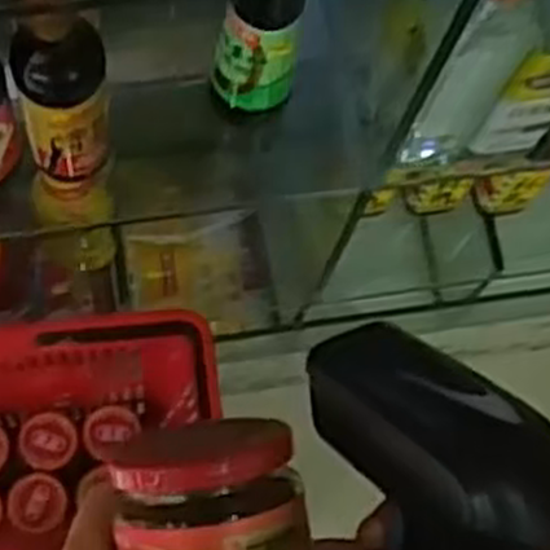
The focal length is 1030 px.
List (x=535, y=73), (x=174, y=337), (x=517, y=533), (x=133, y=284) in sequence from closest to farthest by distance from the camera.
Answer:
(x=517, y=533), (x=535, y=73), (x=174, y=337), (x=133, y=284)

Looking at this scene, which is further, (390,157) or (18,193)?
(18,193)

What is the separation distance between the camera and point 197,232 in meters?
1.37

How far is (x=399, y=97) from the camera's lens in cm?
82.3

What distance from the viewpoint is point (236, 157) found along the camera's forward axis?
153.3cm

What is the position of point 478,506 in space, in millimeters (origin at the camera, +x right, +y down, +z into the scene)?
(63, 72, 320)

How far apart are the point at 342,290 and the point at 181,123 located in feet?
1.04

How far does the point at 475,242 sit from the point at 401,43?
676 mm

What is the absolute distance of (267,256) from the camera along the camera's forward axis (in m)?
1.46

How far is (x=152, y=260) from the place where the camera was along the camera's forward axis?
4.407 ft

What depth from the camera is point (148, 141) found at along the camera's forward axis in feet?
4.46

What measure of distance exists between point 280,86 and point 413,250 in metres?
0.64

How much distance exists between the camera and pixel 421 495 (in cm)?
33.6

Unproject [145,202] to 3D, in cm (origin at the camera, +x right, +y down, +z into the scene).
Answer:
(-17.3, -9.6, 138.8)

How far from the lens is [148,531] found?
1.102 ft

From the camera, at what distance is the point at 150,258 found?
1344 millimetres

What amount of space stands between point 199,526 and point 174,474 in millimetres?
20

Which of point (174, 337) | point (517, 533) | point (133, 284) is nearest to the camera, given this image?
point (517, 533)

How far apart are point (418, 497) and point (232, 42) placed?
527 millimetres

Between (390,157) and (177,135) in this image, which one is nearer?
(390,157)

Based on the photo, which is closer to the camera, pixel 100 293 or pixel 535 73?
pixel 535 73

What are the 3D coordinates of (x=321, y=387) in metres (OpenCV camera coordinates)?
(0.015, 0.037, 0.341)

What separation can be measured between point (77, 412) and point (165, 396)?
12.3cm
